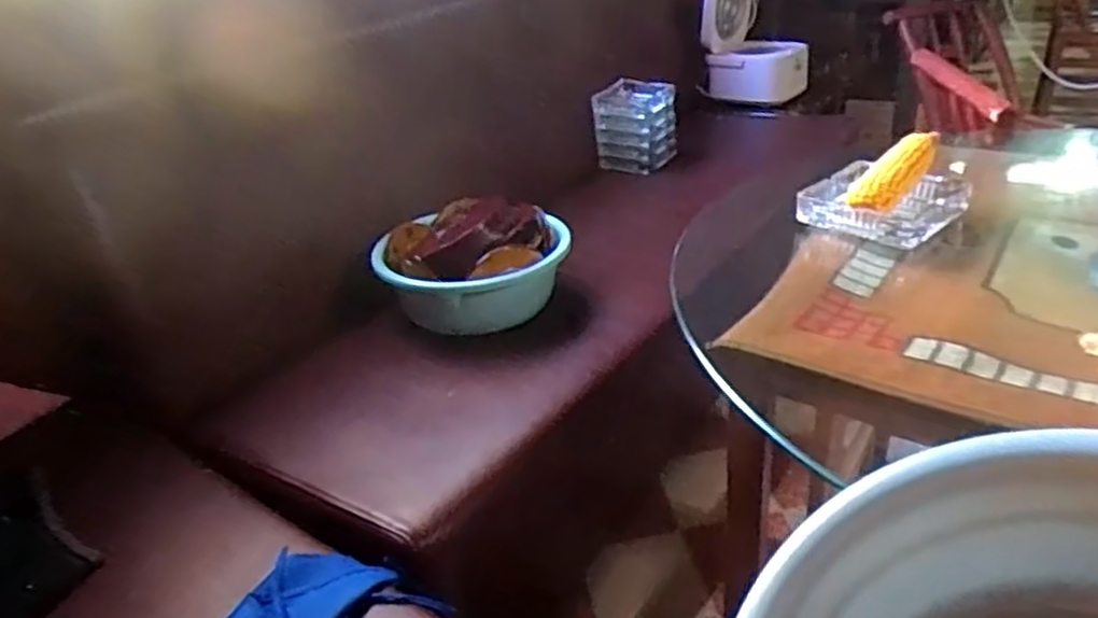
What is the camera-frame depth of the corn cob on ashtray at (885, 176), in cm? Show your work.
Opposite edges: (858, 208), (937, 132)
True span parallel to the image plane ≈ 13.1 cm
Apparent span = √((937 − 858)² + (208 − 132)²) = 110 px
Focal length ≈ 740 px
Depth = focal length × true span ÷ apparent span = 740 × 13.1 ÷ 110 = 88.1 cm
